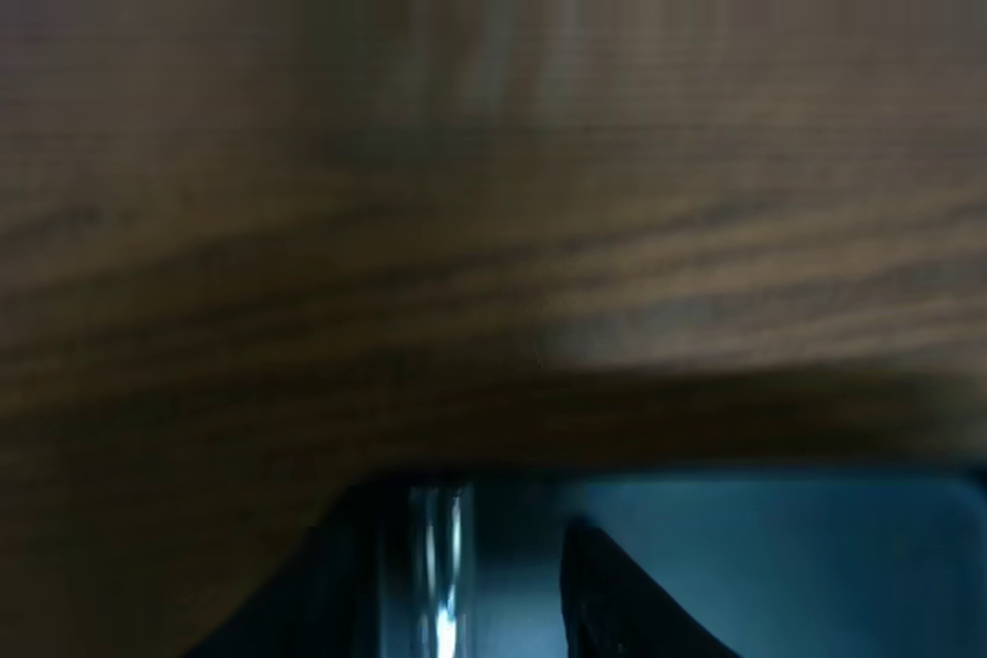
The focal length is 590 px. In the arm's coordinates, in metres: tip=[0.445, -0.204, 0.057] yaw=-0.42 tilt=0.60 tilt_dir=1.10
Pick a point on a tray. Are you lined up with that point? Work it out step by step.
Tray: pixel (797, 551)
Going straight down, the gripper lands at: (452, 495)
Gap right in the picture: about 0.094 m
Gap up in the picture: about -0.013 m
Picture right, in the arm's axes = (cos(yaw), sin(yaw)) = (cos(-0.42), sin(-0.42)) = (0.913, -0.408)
Picture up, in the arm's axes = (-sin(yaw), cos(yaw)) = (0.408, 0.913)
Move = gap right * picture right + gap up * picture up = 0.094 * (0.913, -0.408) + (-0.013) * (0.408, 0.913) = (0.081, -0.050) m
Target = tip + move = (0.445, -0.204) + (0.081, -0.050) = (0.526, -0.254) m
Length of the move = sqrt(0.081^2 + (-0.050)^2) = 0.095 m
Lined up (within 0.02 m)? 0.095 >= 0.02, so no
